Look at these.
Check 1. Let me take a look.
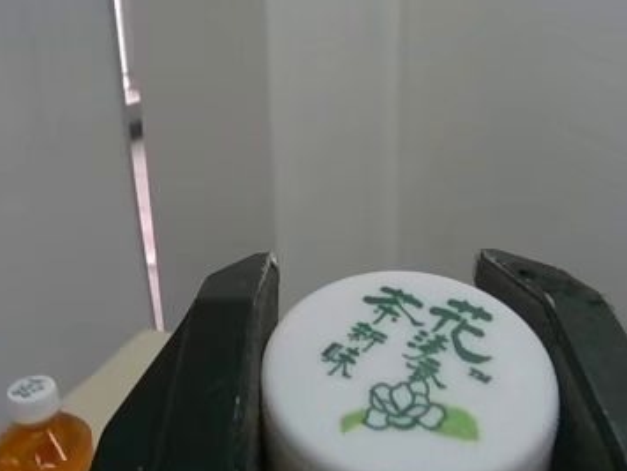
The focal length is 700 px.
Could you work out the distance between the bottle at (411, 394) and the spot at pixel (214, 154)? approx. 30.0 in
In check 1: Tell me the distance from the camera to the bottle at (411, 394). approx. 2.7 in
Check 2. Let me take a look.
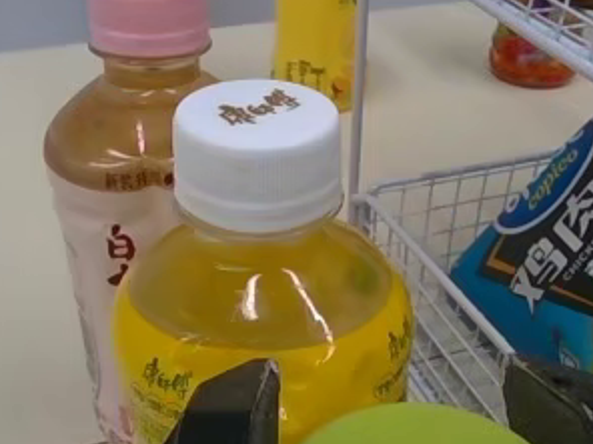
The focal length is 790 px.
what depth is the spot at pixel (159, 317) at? approx. 5.8 in
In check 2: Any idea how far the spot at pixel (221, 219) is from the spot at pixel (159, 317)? approx. 1.0 in
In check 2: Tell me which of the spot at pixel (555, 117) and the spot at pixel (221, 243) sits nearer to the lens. the spot at pixel (221, 243)
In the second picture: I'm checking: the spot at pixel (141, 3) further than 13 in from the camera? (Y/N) N
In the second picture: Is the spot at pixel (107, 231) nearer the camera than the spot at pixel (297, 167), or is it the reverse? the spot at pixel (297, 167)
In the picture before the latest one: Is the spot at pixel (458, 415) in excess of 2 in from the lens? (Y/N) Y
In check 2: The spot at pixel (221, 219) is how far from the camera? approx. 5.4 in
